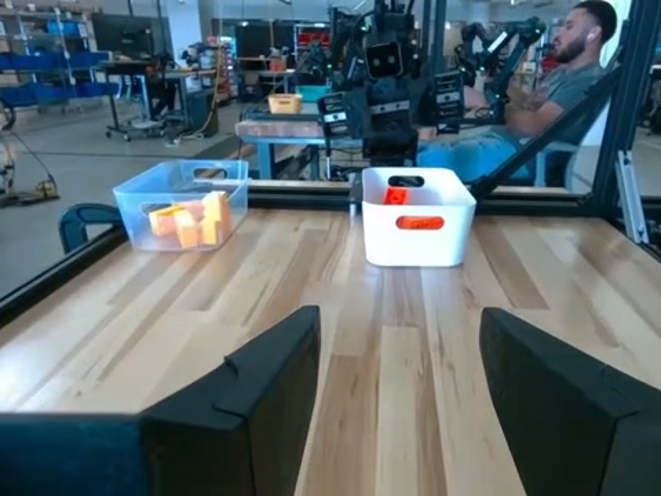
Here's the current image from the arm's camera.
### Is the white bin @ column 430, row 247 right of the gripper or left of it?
Right!

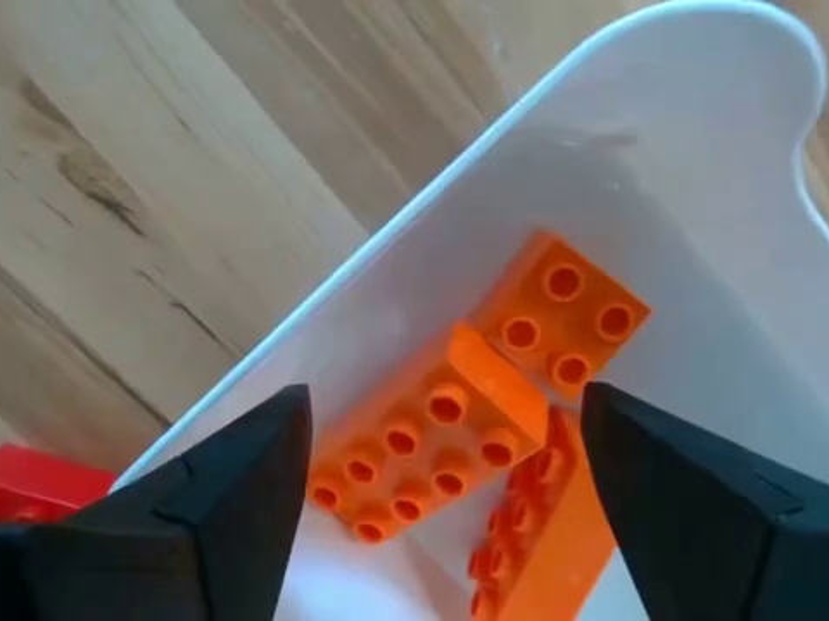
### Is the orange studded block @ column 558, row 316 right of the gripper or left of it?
Right!

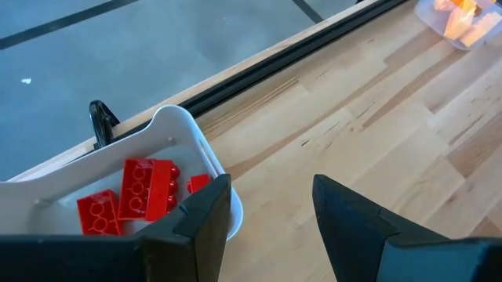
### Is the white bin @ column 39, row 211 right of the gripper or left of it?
Left!

